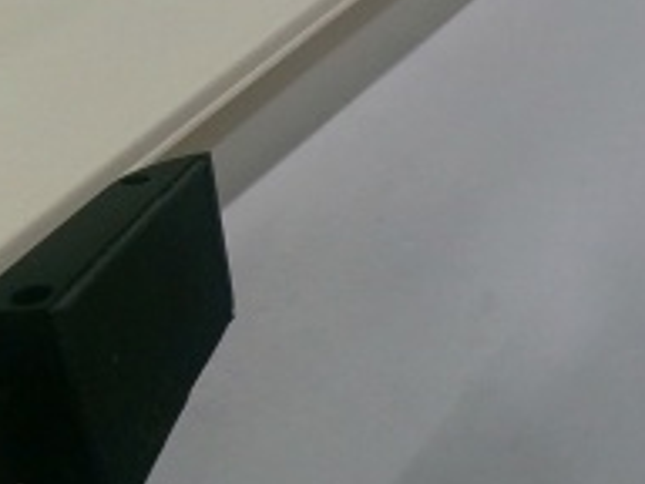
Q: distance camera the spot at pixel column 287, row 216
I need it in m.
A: 0.187 meters
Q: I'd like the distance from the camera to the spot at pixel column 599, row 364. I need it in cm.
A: 14.3 centimeters
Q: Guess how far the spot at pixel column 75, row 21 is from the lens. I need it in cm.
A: 25.4 centimeters
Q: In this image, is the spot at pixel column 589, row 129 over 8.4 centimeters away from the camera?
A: Yes
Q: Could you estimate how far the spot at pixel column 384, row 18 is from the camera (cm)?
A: 21.8 centimeters
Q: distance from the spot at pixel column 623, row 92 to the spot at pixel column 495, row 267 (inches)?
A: 2.4 inches
